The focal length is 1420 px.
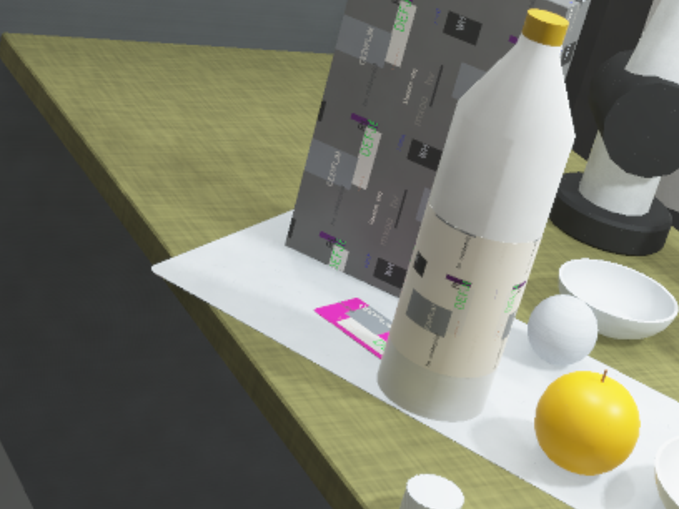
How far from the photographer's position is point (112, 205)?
51.86 inches

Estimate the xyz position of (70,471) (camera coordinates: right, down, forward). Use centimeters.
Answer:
(-35.5, 28.7, 193.2)

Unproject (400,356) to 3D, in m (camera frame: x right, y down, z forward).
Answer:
(0.046, 0.077, 1.069)

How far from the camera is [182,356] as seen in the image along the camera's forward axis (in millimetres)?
1923

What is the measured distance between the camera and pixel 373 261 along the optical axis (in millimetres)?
1236

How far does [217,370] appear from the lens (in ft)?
6.442

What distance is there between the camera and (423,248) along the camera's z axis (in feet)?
3.408

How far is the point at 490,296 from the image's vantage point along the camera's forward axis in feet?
3.371

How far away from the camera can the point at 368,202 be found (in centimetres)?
122.0

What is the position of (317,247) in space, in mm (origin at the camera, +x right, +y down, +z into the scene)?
(-20, -7, 1258)

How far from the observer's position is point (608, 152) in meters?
1.399

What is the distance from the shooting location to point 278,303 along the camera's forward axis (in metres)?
1.177

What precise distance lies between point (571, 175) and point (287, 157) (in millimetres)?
307
